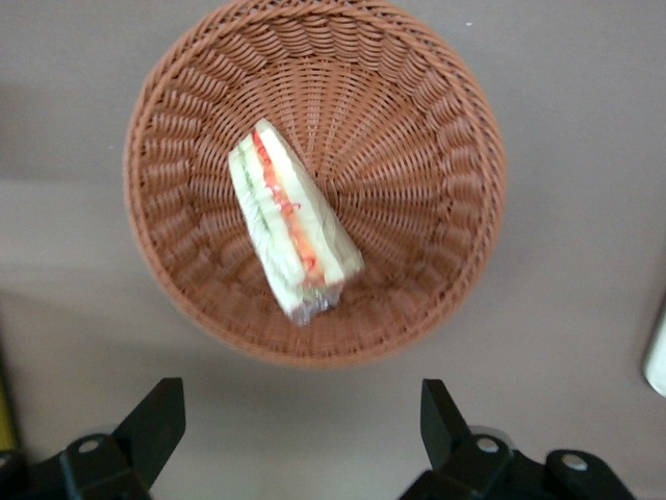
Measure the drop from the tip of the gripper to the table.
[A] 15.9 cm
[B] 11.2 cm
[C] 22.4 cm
C
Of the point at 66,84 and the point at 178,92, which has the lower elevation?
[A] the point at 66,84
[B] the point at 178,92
A
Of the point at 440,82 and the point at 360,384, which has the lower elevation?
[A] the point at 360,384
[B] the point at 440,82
A
